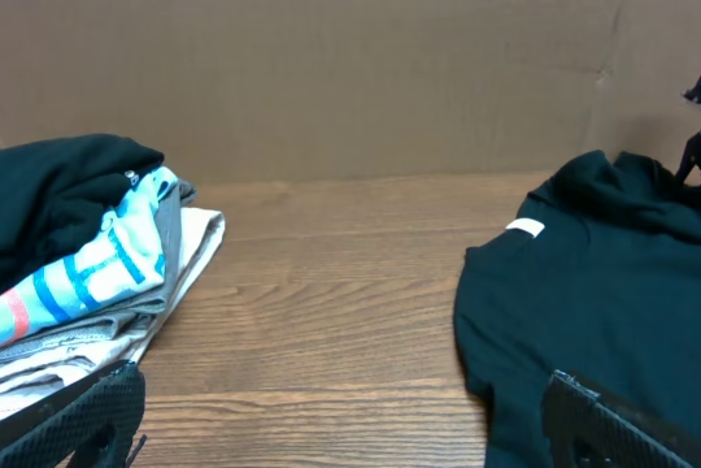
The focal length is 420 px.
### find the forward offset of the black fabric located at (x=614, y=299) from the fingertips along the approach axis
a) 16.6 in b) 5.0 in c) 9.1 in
c

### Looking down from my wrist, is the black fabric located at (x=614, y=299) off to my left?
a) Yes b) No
b

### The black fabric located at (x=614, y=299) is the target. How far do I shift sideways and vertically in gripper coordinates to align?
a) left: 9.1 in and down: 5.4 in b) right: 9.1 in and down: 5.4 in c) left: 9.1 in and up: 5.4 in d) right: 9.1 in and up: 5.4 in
b

